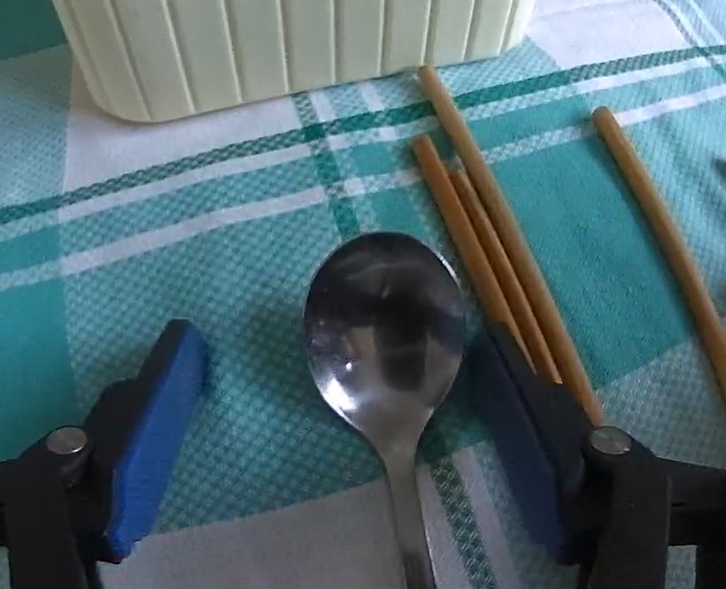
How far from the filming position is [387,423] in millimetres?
112

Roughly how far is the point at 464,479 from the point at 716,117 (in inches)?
6.20

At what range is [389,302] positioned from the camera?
10.9cm

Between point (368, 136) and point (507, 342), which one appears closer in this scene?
point (507, 342)

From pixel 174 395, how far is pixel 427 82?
11.8 centimetres

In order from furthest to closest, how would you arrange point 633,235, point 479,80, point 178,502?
point 479,80 > point 633,235 > point 178,502

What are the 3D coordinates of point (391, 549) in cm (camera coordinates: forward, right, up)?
(10.5, 0.6, -5.4)

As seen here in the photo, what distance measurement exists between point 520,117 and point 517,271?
55mm

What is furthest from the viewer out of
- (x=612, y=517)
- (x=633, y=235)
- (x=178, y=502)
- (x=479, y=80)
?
(x=479, y=80)

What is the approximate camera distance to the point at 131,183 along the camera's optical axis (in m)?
0.143

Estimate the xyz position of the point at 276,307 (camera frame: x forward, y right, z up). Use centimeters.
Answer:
(12.9, -2.0, -0.3)

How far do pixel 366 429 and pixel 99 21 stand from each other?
0.119 m

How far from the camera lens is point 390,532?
10.7 cm

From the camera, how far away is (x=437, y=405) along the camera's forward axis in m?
0.113

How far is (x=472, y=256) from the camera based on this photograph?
0.134m

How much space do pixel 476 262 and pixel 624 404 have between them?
5.2 centimetres

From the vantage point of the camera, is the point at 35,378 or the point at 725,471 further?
the point at 35,378

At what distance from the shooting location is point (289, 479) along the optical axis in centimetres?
11.1

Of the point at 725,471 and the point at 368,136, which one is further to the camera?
the point at 368,136

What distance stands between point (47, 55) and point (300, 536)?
0.185 metres

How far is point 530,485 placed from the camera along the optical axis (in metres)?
0.086

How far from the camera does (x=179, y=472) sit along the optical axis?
0.361ft

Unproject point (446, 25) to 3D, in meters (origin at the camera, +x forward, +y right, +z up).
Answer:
(0.151, 0.027, 0.081)
